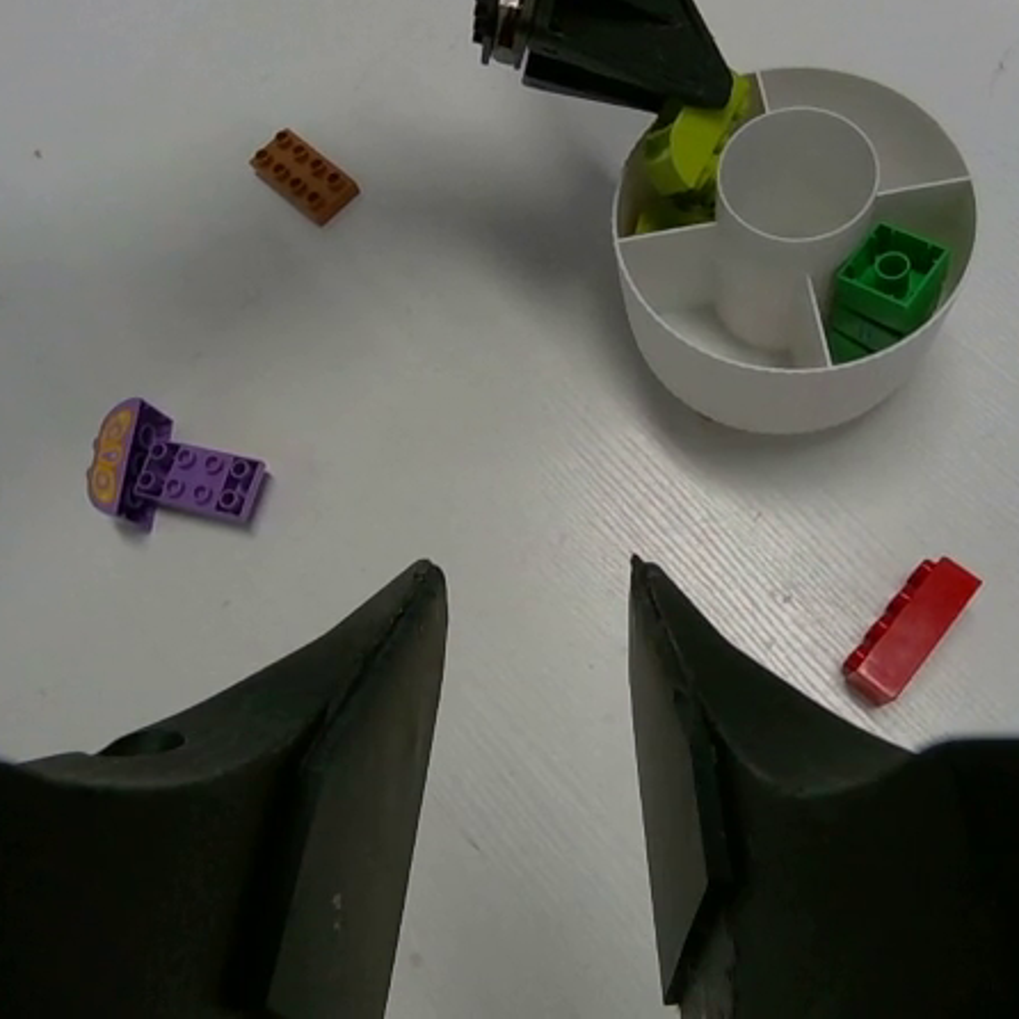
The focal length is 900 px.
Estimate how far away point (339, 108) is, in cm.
54.0
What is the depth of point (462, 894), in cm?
38.9
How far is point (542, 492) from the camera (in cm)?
44.3
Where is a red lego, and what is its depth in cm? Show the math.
Position in the image: (942, 586)
Opposite edges: (860, 693), (958, 567)
Size in the image = √((958 - 860)² + (693 - 567)²) = 160 px
Real size ≈ 6.7 cm
Depth = focal length × real size / size in the image = 900 × 6.7 / 160 = 37.7 cm
